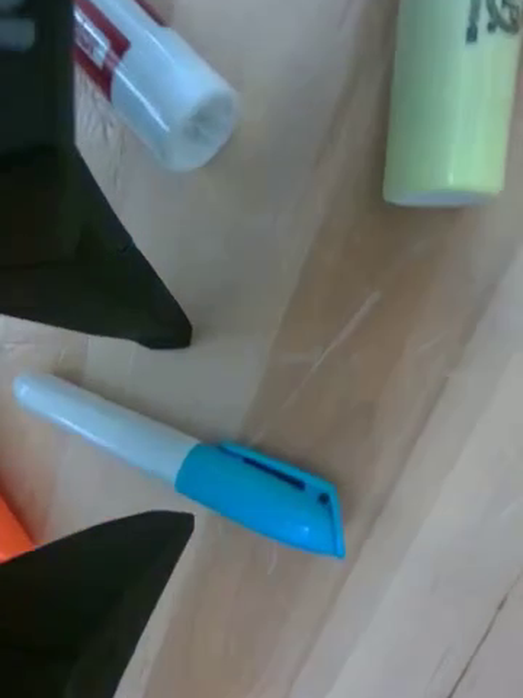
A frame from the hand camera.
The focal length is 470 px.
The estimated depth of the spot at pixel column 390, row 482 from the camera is 9.0 cm.
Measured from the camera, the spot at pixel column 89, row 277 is 6.4 cm away.
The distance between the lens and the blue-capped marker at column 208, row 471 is 9.4 cm.
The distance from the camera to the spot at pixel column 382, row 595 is 9.4 cm.
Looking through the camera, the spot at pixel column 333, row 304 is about 8.9 cm away.
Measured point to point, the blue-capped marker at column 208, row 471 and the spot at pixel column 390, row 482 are 3.6 cm apart.
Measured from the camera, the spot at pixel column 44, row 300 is 7.5 cm away.
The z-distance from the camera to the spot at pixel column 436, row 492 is 8.8 cm.
